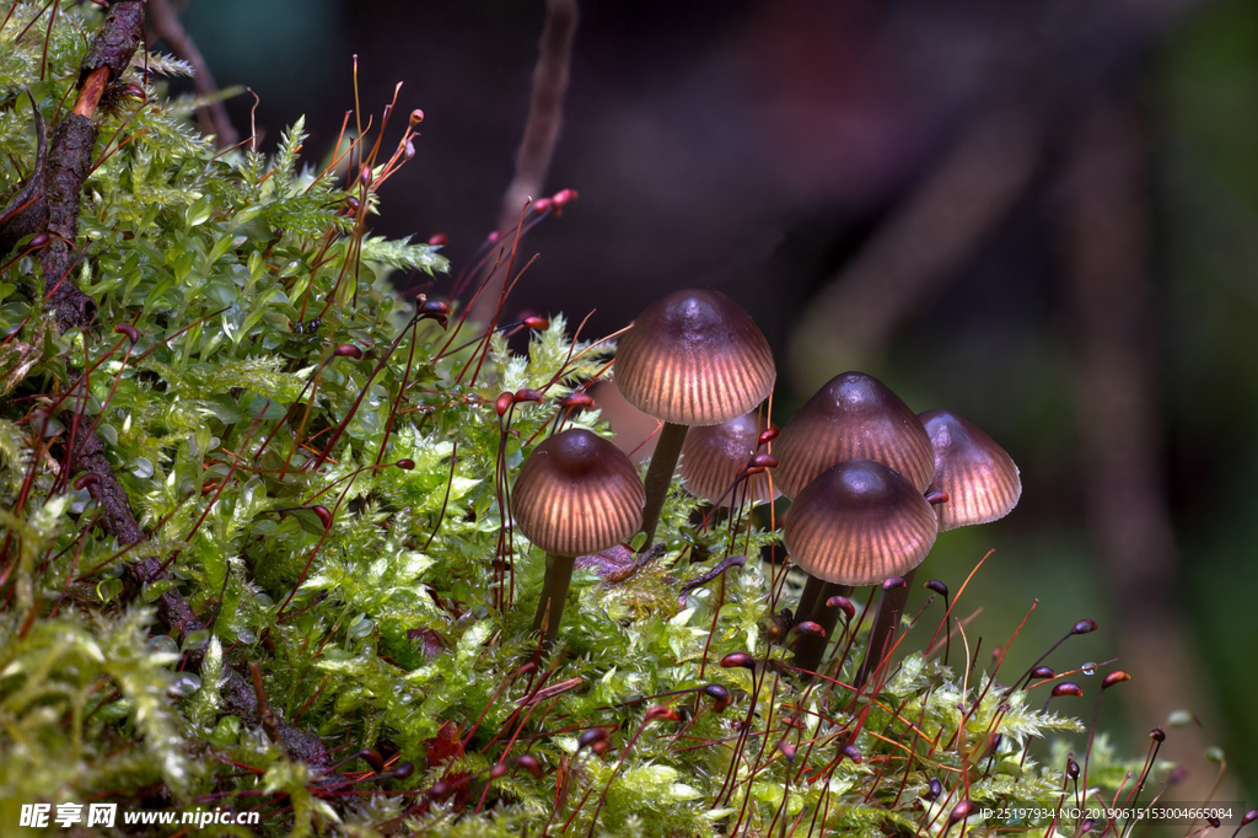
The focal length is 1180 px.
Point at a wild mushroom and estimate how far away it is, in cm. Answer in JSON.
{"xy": [839, 440], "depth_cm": 8.9}
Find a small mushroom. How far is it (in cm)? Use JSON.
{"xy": [958, 504], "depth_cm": 9.1}
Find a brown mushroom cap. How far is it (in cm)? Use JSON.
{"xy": [694, 360], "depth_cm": 8.6}
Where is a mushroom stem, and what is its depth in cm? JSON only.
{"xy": [885, 627], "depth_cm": 9.4}
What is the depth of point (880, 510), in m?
0.08
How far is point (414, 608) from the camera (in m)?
0.08
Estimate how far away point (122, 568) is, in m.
0.07
